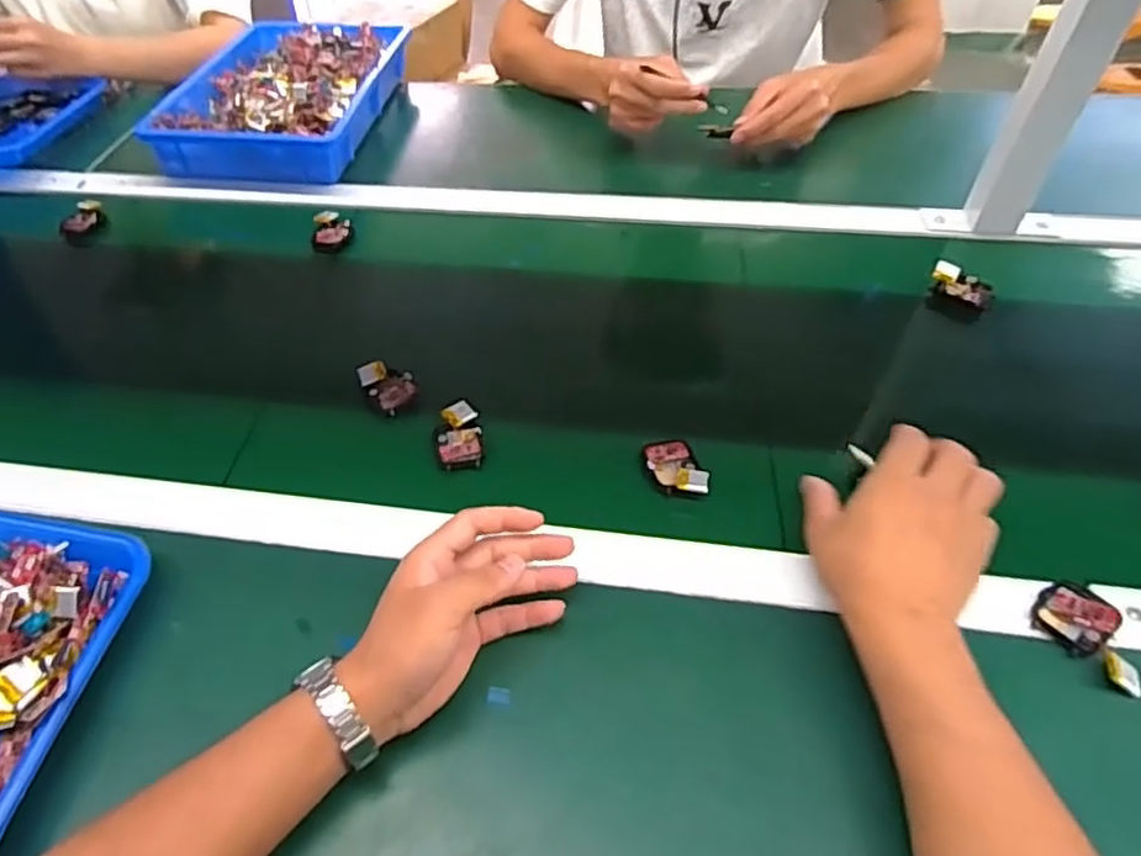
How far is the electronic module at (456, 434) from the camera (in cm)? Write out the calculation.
Endpoints: (459, 399), (459, 470)
True size ~ 5.5 cm
Apparent size = 470 - 399 = 71 px
Focal length ~ 750 px
Distance from the camera = focal length * true size / apparent size = 750 * 5.5 / 71 = 58.1 cm
